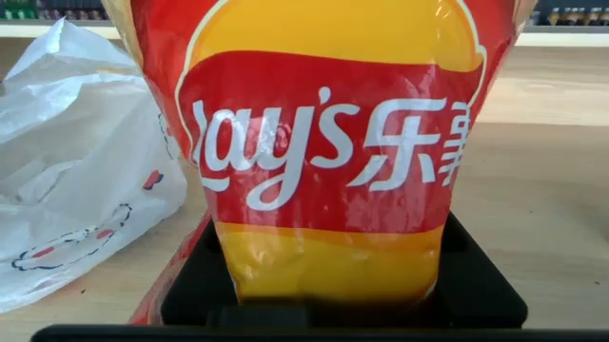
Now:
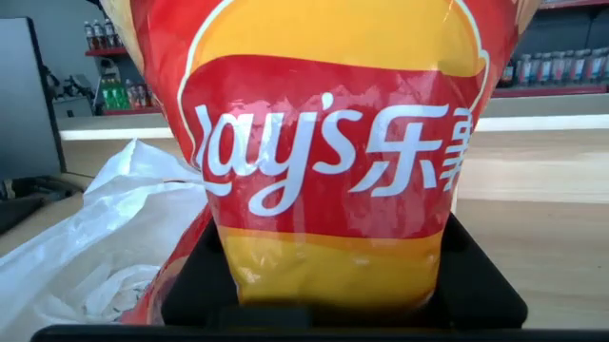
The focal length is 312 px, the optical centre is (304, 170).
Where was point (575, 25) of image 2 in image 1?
out of view
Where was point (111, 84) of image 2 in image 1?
[16, 3]
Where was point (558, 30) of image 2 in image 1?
out of view
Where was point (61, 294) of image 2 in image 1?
out of view
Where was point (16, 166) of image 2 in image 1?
out of view
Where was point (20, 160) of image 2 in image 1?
out of view
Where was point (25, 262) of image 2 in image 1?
out of view
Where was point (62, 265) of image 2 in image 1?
out of view
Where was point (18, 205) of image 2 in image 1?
out of view
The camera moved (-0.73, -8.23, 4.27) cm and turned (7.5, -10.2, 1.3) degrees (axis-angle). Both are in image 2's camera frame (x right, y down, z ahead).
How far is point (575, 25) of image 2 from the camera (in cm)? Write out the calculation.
Same point in image 1: out of view, so can't triangulate
Depth by eye ≈ 165.9 cm
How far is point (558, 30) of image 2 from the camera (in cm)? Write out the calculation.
Same point in image 1: out of view, so can't triangulate
Depth by eye ≈ 168.9 cm
